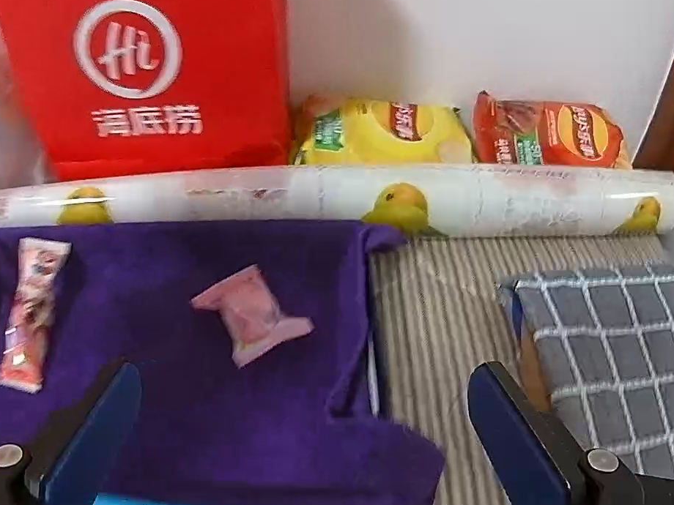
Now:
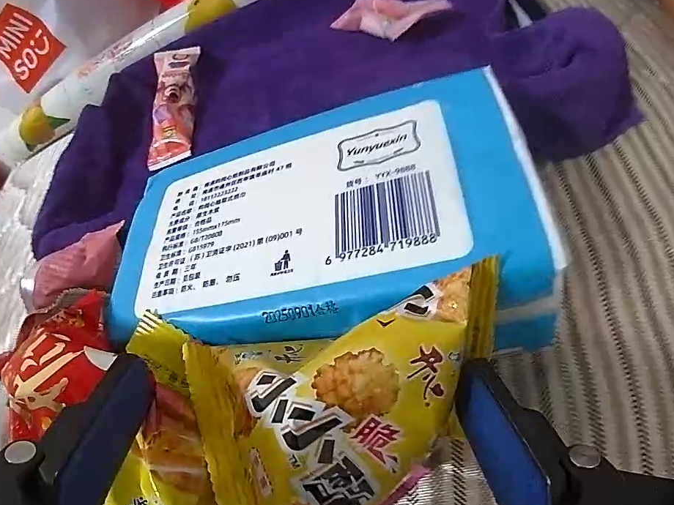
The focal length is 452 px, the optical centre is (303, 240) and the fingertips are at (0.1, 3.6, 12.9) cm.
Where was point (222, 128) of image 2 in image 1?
[72, 377]
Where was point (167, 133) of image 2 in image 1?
[19, 358]
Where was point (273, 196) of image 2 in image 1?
out of view
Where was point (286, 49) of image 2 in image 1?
[148, 296]
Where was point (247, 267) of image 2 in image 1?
out of view
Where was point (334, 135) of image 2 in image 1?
out of view
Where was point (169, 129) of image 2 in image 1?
[22, 354]
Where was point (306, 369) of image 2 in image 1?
out of view
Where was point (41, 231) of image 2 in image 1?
out of view
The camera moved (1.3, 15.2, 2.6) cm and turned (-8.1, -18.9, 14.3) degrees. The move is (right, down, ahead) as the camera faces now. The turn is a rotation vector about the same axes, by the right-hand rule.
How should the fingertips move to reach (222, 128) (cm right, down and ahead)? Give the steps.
Same point in image 1: (72, 377)
Lens distortion: too large to triangulate
Depth ≈ 29.1 cm
Right of the camera ≈ -5.4 cm
Down from the camera ≈ -7.5 cm
From the fingertips = (right, down, depth) - fingertips = (-5.4, -7.5, 29.1) - (0.1, 3.6, 12.9) = (-5.5, -11.1, 16.2) cm
Between the fingers? no
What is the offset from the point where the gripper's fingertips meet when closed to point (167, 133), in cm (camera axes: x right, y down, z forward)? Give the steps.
Same point in image 1: (19, 358)
Lens distortion: too large to triangulate
Depth ≈ 29.6 cm
Right of the camera ≈ -9.4 cm
Down from the camera ≈ -7.4 cm
From the fingertips = (right, down, depth) - fingertips = (-9.4, -7.4, 29.6) - (0.1, 3.6, 12.9) = (-9.5, -11.0, 16.7) cm
Between the fingers? no
